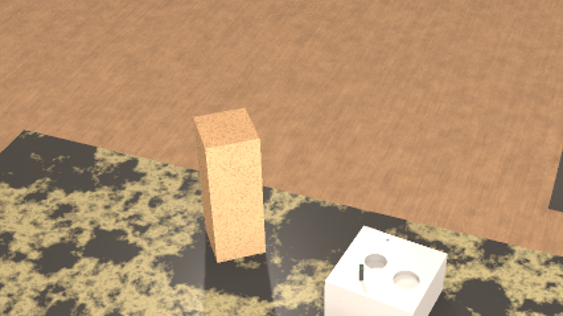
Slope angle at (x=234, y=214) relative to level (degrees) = 90
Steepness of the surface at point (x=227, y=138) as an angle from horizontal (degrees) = 2
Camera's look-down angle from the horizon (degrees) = 38
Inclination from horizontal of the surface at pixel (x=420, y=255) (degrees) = 0
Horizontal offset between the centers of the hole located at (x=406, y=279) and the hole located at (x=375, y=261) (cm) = 5.0
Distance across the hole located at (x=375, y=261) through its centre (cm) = 2.9
